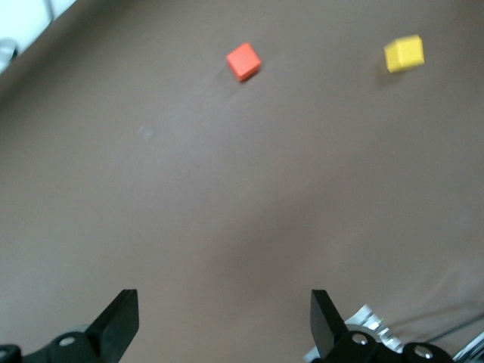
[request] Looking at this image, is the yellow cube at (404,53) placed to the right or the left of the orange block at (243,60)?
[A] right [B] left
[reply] [A]
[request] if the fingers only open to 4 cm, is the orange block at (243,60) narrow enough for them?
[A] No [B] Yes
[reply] [A]
